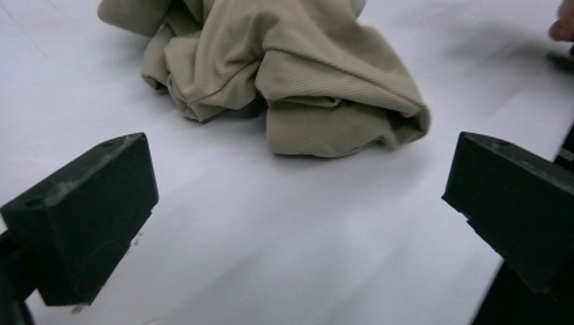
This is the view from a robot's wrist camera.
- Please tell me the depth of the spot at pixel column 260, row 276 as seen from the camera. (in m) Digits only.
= 0.122
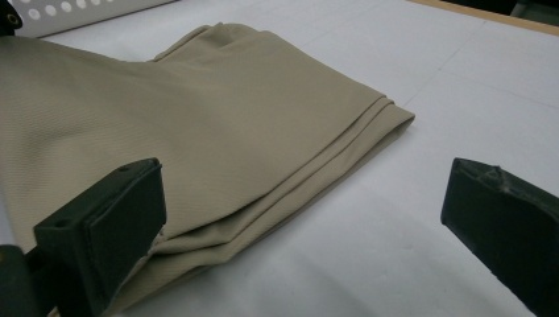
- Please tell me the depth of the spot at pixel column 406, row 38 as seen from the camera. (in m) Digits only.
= 0.301
